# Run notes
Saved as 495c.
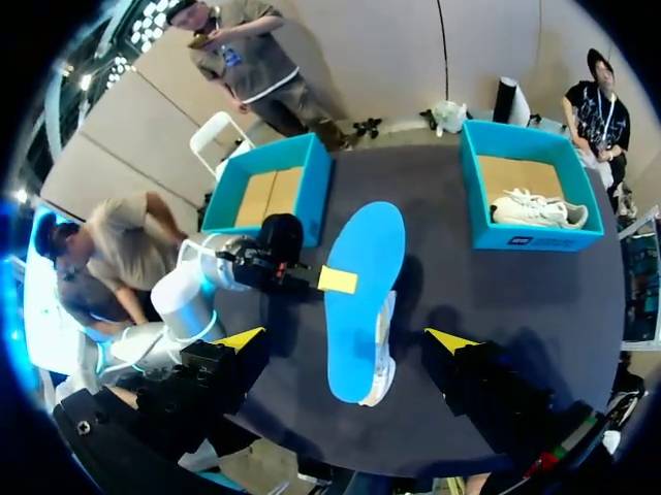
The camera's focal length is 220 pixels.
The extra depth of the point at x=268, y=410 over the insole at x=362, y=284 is 10 inches.
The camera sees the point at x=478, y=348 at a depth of 3 inches.
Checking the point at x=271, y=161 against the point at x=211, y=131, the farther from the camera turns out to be the point at x=211, y=131.
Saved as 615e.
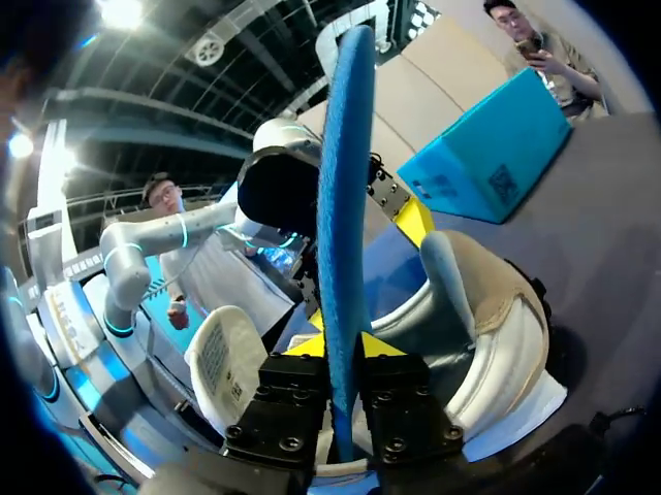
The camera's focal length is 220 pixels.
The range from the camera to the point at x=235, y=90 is 134 inches.
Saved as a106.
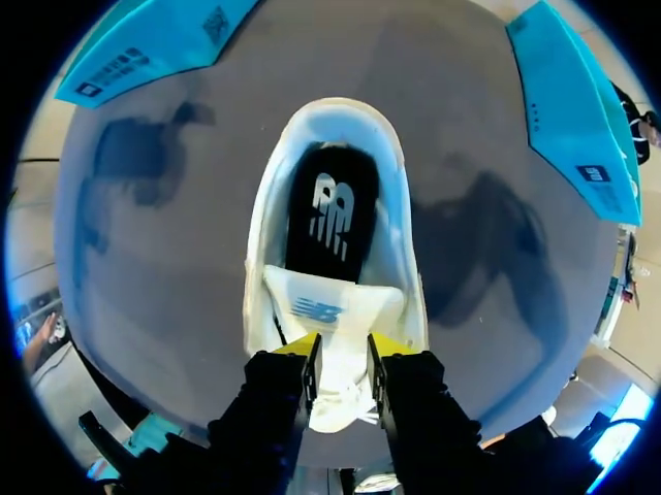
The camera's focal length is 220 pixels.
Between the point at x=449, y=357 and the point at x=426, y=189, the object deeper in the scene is the point at x=449, y=357.
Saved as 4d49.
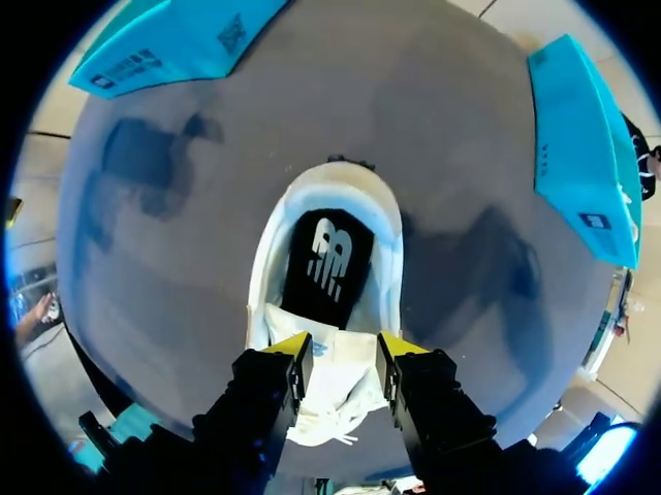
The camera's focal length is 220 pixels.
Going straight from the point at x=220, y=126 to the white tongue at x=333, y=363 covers 9 inches.
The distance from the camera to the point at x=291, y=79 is 7 inches.
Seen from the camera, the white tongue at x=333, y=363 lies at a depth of 5 inches.
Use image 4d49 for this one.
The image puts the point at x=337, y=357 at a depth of 5 inches.
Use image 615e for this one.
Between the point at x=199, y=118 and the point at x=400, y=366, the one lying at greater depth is the point at x=199, y=118.
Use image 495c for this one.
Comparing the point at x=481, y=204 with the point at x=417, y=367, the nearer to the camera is the point at x=481, y=204.
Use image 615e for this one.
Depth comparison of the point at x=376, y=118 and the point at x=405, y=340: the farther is the point at x=376, y=118.
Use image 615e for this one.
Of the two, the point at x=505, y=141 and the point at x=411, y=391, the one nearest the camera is the point at x=411, y=391.
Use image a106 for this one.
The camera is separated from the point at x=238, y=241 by 7 inches.
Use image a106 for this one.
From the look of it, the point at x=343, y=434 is 10 inches from the camera.
